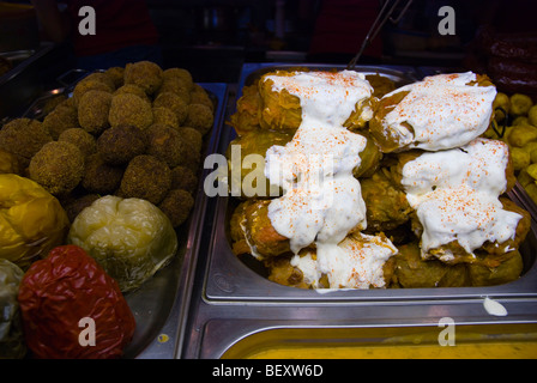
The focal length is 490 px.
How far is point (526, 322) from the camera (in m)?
0.435
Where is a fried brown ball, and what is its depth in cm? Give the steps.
Location: (58, 166)
Endpoints: (31, 178), (82, 154)
Span in the image = √((82 − 31)² + (178 − 154)²) = 56 px
Real span ≈ 5.6 cm
Depth = focal length × real span / span in the image = 490 × 5.6 / 56 = 49.0 cm
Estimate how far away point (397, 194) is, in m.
0.484
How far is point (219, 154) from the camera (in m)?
0.606
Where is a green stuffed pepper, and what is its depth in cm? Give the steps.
Location: (125, 238)
Endpoints: (77, 217), (172, 257)
Span in the image = √((172 − 77)² + (257 − 217)²) = 103 px
Real span ≈ 9.4 cm
Depth = focal length × real span / span in the image = 490 × 9.4 / 103 = 44.7 cm
